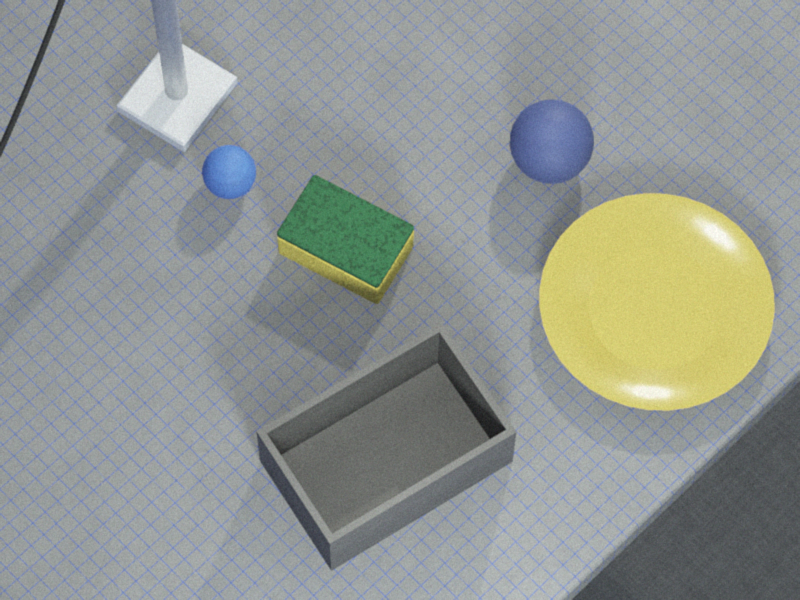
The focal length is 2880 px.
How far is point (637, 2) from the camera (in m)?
2.356
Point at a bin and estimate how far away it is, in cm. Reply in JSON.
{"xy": [386, 446], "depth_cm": 220.3}
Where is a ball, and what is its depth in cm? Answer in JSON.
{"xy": [229, 172], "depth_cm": 225.0}
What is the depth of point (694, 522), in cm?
301.2
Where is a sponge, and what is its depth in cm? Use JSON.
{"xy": [345, 239], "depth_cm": 223.0}
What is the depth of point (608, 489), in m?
2.194
